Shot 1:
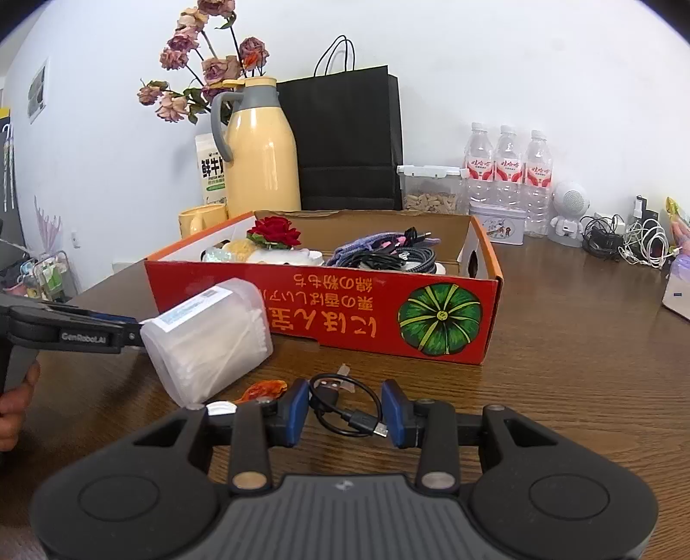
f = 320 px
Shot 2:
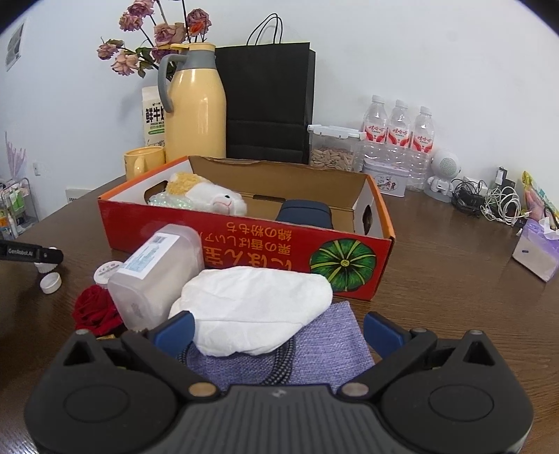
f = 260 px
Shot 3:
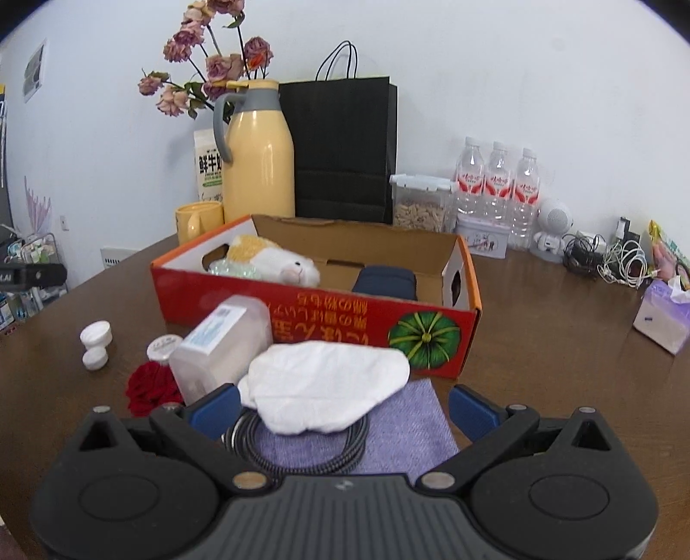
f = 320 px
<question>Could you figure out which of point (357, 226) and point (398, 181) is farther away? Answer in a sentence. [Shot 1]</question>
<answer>Point (398, 181) is more distant.</answer>
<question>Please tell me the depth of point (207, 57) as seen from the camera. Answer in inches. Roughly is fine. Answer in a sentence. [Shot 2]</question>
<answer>It's about 16 in away.</answer>
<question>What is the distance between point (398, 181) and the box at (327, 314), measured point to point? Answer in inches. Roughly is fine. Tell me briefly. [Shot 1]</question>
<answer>Straight line: 17 in.</answer>
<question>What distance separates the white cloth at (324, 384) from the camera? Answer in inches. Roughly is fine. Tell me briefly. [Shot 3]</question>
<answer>Maybe 8 in.</answer>
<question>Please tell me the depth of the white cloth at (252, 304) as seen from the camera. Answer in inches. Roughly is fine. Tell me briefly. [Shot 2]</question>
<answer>Approximately 7 in.</answer>
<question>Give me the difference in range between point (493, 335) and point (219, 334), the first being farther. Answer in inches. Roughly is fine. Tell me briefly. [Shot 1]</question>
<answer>Close to 3 in.</answer>
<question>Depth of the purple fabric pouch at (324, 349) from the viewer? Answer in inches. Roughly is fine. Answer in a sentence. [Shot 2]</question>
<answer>The depth is 7 in.</answer>
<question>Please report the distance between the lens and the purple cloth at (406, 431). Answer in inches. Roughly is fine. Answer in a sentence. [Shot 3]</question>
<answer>I'd say 8 in.</answer>
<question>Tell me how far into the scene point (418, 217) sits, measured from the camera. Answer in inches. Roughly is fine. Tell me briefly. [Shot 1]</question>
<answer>Roughly 16 in.</answer>
